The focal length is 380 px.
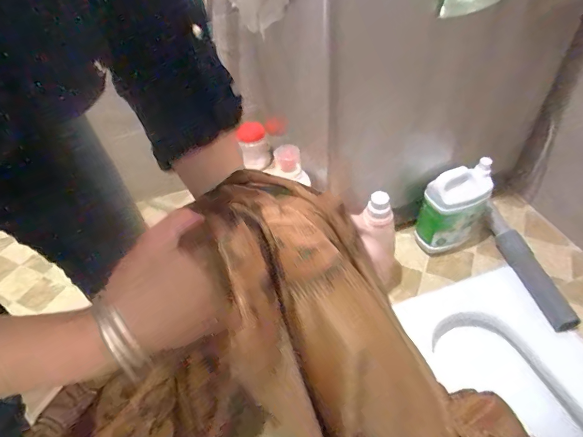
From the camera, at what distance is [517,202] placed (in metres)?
1.034

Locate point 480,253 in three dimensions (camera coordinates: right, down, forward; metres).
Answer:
(0.466, 0.087, 0.937)

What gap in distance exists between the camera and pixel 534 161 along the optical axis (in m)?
0.987

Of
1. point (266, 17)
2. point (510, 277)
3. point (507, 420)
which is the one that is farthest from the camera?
point (510, 277)

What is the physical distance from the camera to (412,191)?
39.54 inches

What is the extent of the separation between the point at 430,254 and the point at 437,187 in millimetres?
209

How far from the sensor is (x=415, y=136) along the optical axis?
3.121 feet

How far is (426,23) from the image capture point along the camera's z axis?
0.630 meters

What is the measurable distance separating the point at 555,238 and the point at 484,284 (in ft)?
0.747

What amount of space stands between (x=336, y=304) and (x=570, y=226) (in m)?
1.111

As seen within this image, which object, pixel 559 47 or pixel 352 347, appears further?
pixel 559 47

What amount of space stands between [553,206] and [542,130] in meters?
0.262

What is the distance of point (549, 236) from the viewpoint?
96.5 cm

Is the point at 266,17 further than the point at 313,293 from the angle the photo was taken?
Yes

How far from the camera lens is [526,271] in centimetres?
87.3

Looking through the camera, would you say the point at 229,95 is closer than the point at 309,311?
No

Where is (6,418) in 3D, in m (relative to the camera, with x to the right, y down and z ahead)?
(-0.454, 0.319, 0.604)

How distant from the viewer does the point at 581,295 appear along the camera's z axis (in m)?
0.863

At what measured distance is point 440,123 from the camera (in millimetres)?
907

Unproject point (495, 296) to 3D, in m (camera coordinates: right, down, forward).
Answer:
(0.479, 0.182, 0.890)

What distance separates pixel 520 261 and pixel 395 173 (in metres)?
0.365

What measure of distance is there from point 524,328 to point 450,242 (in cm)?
24.0

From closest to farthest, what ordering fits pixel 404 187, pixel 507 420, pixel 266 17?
pixel 507 420
pixel 266 17
pixel 404 187
